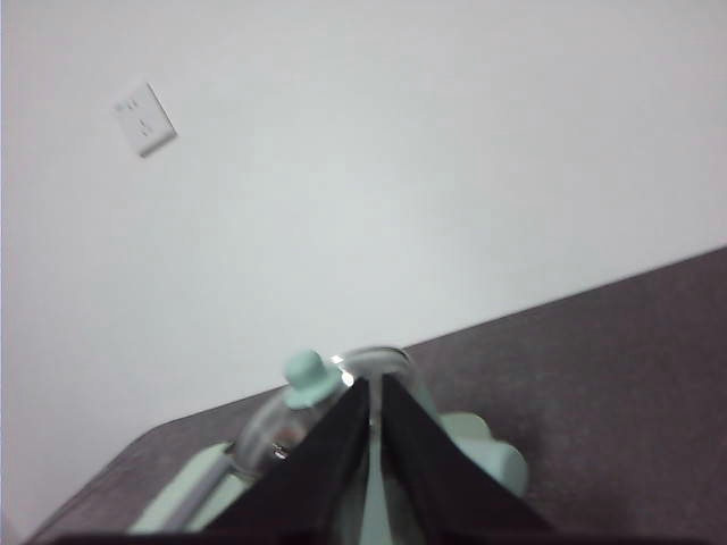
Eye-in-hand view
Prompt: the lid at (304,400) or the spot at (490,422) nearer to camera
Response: the lid at (304,400)

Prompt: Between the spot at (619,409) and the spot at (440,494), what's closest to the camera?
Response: the spot at (440,494)

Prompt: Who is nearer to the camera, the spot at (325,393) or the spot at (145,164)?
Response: the spot at (325,393)

